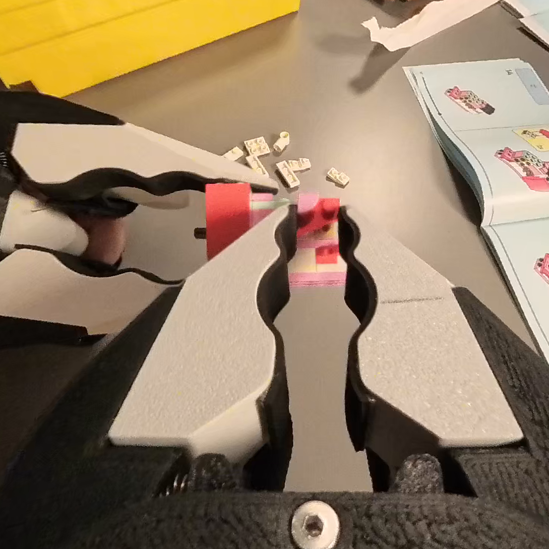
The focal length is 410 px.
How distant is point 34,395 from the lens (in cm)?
24.3

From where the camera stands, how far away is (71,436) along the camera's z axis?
0.232 feet

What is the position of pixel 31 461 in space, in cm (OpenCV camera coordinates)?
(-3.6, 2.8, 6.8)

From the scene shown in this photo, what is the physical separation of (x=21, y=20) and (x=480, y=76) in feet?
1.243

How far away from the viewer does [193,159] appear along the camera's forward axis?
0.158m

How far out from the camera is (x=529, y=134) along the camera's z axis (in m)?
0.301

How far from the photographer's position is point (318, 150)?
1.049ft

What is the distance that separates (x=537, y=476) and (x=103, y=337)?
236 millimetres

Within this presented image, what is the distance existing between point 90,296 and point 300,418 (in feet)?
0.423

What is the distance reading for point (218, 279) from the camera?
10.1cm

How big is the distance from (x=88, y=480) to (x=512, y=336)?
7.8 centimetres

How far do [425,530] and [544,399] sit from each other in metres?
0.033

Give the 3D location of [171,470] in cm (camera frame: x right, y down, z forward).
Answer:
(-1.5, 2.9, 6.5)

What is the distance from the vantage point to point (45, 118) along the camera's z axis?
0.165 m

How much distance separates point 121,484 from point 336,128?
31.8cm

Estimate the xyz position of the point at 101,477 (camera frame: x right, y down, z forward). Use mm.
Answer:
(-24, 29, 65)

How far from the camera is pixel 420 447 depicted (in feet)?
0.214

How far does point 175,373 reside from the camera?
0.260ft
